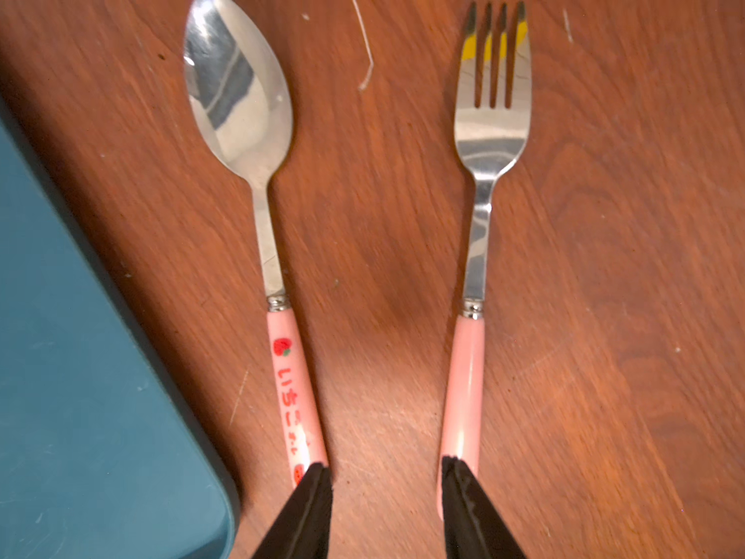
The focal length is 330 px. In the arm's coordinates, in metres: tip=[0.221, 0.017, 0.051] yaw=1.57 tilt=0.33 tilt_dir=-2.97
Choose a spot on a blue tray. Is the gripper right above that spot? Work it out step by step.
Blue tray: at (84, 497)
Where the gripper would land: (398, 410)
Error right in the image ~ -0.140 m
Error up in the image ~ -0.043 m
Image right, in the arm's axes = (cos(yaw), sin(yaw)) = (cos(1.57), sin(1.57)) = (0.001, 1.000)
Image up, in the arm's axes = (-sin(yaw), cos(yaw)) = (-1.000, 0.001)
Move = error right * image right + error up * image up = -0.140 * (0.001, 1.000) + (-0.043) * (-1.000, 0.001) = (0.043, -0.140) m
Target = tip + move = (0.221, 0.017) + (0.043, -0.140) = (0.264, -0.123) m
Length of the move = sqrt(0.043**2 + (-0.140)**2) = 0.146 m
Lined up (within 0.02 m)? 0.146 >= 0.02, so no
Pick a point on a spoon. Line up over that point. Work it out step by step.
Spoon: at (239, 95)
Where the gripper would land: (398, 410)
Error right in the image ~ -0.054 m
Error up in the image ~ 0.108 m
Image right, in the arm's axes = (cos(yaw), sin(yaw)) = (cos(1.57), sin(1.57)) = (0.001, 1.000)
Image up, in the arm's axes = (-sin(yaw), cos(yaw)) = (-1.000, 0.001)
Move = error right * image right + error up * image up = -0.054 * (0.001, 1.000) + 0.108 * (-1.000, 0.001) = (-0.108, -0.054) m
Target = tip + move = (0.221, 0.017) + (-0.108, -0.054) = (0.113, -0.037) m
Length of the move = sqrt((-0.108)**2 + (-0.054)**2) = 0.121 m
Already lined up (within 0.02 m)? 0.121 >= 0.02, so no
